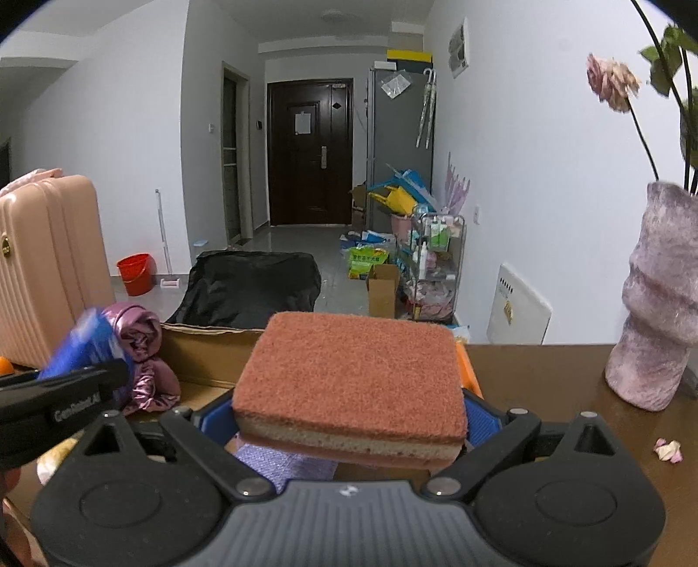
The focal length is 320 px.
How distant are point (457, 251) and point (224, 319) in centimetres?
124.2

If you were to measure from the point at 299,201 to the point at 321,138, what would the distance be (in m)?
0.94

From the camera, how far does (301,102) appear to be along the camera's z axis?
3.60 meters

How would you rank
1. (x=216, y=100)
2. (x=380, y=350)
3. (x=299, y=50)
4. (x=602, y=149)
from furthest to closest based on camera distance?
(x=299, y=50)
(x=216, y=100)
(x=602, y=149)
(x=380, y=350)

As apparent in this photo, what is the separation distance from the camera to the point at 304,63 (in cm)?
329.4

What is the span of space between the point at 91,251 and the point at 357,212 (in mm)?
4095

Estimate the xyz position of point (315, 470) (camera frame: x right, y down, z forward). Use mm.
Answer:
(-20, 89, 171)

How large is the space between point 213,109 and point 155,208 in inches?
43.63

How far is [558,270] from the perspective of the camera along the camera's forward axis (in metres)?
0.79

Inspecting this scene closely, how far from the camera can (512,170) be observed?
40.62 inches

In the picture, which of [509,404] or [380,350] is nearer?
[380,350]

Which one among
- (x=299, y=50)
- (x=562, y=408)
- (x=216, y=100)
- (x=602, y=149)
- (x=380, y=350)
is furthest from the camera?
(x=299, y=50)

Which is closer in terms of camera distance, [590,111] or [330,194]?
[590,111]

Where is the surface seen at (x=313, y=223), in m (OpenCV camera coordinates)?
(-0.508, -1.270, 4.410)

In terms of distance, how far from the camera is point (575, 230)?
686mm

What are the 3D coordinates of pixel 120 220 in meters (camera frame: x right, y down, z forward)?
(-1.996, -0.821, 2.220)

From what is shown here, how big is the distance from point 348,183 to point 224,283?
11.519ft

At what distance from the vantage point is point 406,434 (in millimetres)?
105

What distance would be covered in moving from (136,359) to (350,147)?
430.6 centimetres

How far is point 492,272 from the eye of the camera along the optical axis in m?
1.30

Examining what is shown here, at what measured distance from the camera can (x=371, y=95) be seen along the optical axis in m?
2.17

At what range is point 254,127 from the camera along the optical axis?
3.40m
